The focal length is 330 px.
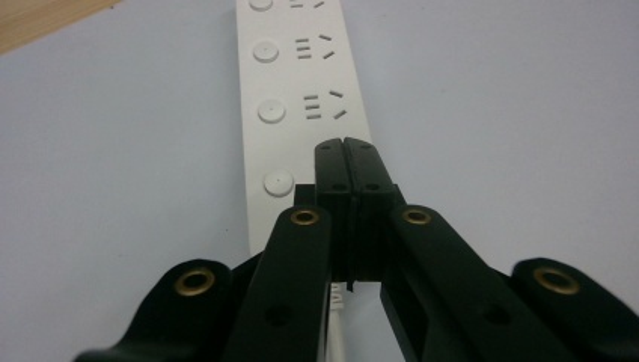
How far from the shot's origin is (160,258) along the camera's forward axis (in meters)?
0.18

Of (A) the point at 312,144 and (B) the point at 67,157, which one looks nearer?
(A) the point at 312,144

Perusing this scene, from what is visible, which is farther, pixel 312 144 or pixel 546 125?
pixel 546 125

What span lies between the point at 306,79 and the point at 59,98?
0.18m

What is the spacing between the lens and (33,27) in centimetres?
25.2

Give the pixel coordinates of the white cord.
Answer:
(336, 334)

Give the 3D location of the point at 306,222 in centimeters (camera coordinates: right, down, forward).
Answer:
(-0.3, 1.0, 7.6)

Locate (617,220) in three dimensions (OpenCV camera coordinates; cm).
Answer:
(17.1, 2.3, 18.7)

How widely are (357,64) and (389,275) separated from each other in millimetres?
185

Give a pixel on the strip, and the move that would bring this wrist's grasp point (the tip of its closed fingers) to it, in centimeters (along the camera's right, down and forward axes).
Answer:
(302,83), offset (-1.5, -5.1, 8.0)

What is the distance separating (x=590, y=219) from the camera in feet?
0.61

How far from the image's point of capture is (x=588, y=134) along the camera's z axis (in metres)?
0.21

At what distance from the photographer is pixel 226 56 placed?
236mm

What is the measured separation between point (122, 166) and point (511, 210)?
23.6 cm

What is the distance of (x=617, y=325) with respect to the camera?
0.05 metres

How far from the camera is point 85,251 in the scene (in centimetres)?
18.2

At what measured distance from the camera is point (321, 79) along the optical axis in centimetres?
18.9

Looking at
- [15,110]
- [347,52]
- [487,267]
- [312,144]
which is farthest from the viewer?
[15,110]

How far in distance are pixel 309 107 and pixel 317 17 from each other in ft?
0.22
